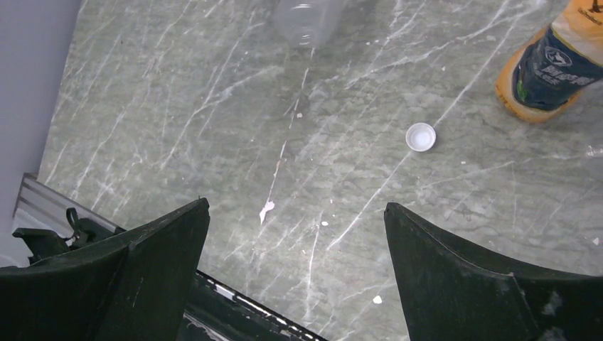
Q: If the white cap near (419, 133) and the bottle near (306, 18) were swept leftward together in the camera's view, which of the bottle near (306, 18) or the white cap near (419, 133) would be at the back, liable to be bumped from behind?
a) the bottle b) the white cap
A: b)
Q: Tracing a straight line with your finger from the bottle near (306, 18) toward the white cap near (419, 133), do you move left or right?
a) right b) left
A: a)
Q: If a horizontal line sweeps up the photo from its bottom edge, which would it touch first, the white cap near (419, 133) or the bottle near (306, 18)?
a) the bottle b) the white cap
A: b)
